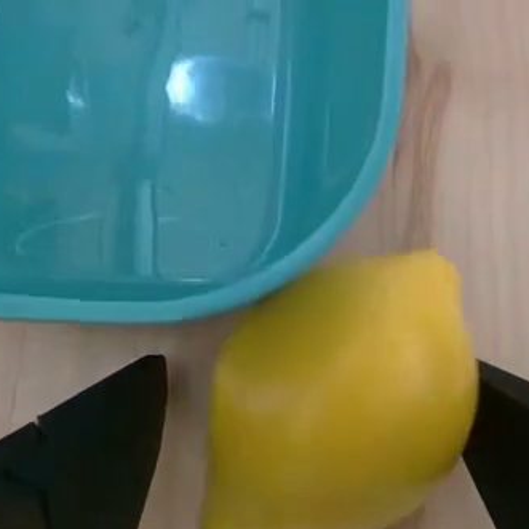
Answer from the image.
1. From where the fingers are now, what move reaches the teal tupperware at <75, 160>? Give all three directions.
Left by 5.3 cm, up by 4.3 cm, forward by 2.6 cm.
2. Give the distance from the end effector fingertips to the yellow lemon at <346, 384>.
3.2 cm.
